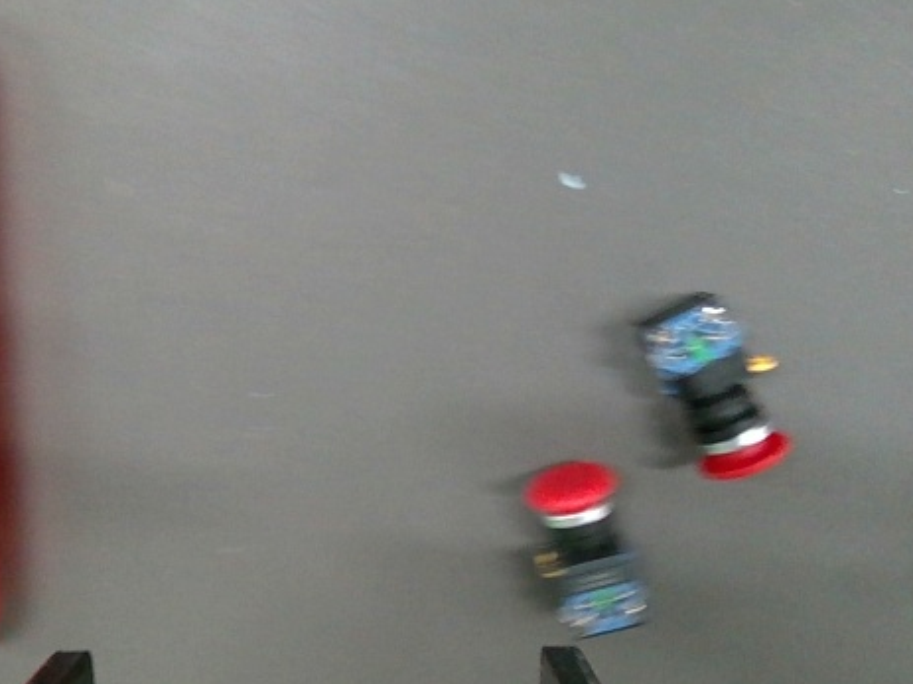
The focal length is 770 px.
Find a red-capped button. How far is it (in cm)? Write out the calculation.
Pixel: (566, 489)
Edges: (525, 497), (615, 479)
Size in the image = sqrt((615 - 525)^2 + (497 - 479)^2) = 92 px
True size: about 4.3 cm
Depth = focal length * true size / size in the image = 770 * 4.3 / 92 = 36.0 cm
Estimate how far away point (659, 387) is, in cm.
35.3
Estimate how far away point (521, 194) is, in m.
0.337
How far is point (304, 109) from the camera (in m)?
0.338
